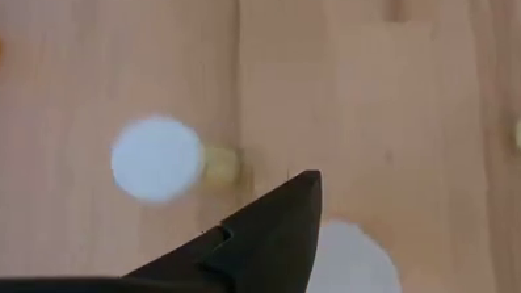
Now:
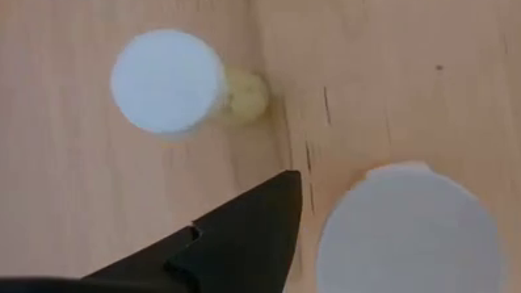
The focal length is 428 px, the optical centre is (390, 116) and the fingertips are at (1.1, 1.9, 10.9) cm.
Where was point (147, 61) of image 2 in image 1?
[144, 141]
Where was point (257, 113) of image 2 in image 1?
[228, 181]
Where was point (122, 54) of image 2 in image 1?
[123, 134]
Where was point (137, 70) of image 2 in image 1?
[134, 148]
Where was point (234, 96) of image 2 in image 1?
[209, 165]
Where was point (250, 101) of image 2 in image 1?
[222, 170]
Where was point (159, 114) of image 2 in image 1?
[146, 185]
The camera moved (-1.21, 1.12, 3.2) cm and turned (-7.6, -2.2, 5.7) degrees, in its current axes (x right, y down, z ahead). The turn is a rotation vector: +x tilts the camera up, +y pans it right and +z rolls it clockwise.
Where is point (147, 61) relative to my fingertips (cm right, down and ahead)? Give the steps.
In image 1: (144, 141)
Lens distortion: small
Without the rotation = (144, 141) rotated by (7.6, 2.2, -5.7) degrees = (167, 107)
Parallax in y = 107 - 61 = 46 px
Pixels from centre = 107 - 116 = -9 px
Depth = (focal length * move down - pixels from centre * move ahead) / parallax = (428 * 1.12 - (-9) * 3.2) / 46 = (479.36 - (-28.8)) / 46 = 508.16 / 46 = 11.0 cm
Right of the camera = (x - centre x) * depth / focal length = (147 - 390) * 11.0 / 428 = -6.2 cm
Down from the camera = (y - centre y) * depth / focal length = (61 - 116) * 11.0 / 428 = -1.4 cm
Offset = (right, down, depth) - fingertips = (-6.2, -1.4, 11.0) - (1.1, 1.9, 10.9) = (-7.3, -3.3, 0.1) cm
Between the fingers? no
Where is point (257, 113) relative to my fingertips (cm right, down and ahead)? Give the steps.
In image 1: (228, 181)
Lens distortion: small
Without the rotation = (228, 181) rotated by (7.6, 2.2, -5.7) degrees = (253, 138)
Parallax in y = 138 - 113 = 25 px
Pixels from centre = 138 - 116 = 22 px
Depth = (focal length * move down - pixels from centre * move ahead) / parallax = (428 * 1.12 - 22 * 3.2) / 25 = (479.36 - 70.4) / 25 = 408.96 / 25 = 16.4 cm
Right of the camera = (x - centre x) * depth / focal length = (257 - 390) * 16.4 / 428 = -5.1 cm
Down from the camera = (y - centre y) * depth / focal length = (113 - 116) * 16.4 / 428 = -0.1 cm
Offset = (right, down, depth) - fingertips = (-5.1, -0.1, 16.4) - (1.1, 1.9, 10.9) = (-6.2, -2.0, 5.5) cm
Between the fingers? no
